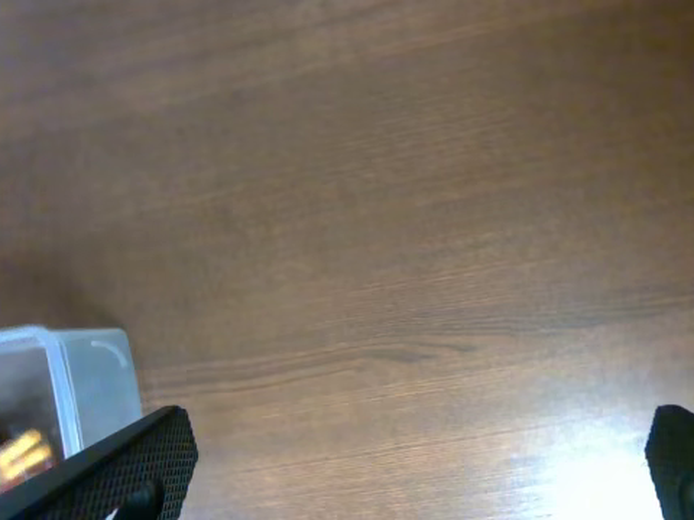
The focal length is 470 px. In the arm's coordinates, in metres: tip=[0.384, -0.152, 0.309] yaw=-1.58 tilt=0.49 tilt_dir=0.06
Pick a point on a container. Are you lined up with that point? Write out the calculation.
Container: at (68, 358)
Going straight down, the gripper lands at: (428, 321)
Error right in the picture ≈ -0.261 m
Error up in the picture ≈ -0.024 m
Picture right, in the arm's axes = (cos(yaw), sin(yaw)) = (cos(-1.58), sin(-1.58)) = (-0.009, -1.000)
Picture up, in the arm's axes = (-sin(yaw), cos(yaw)) = (1.000, -0.009)
Move = error right × picture right + error up × picture up = -0.261 × (-0.009, -1.000) + (-0.024) × (1.000, -0.009) = (-0.022, 0.261) m
Goal = tip + move = (0.384, -0.152) + (-0.022, 0.261) = (0.362, 0.109) m
Length of the move = √((-0.022)² + 0.261²) = 0.262 m
Lined up (within 0.02 m)? 0.262 ≥ 0.02, so no
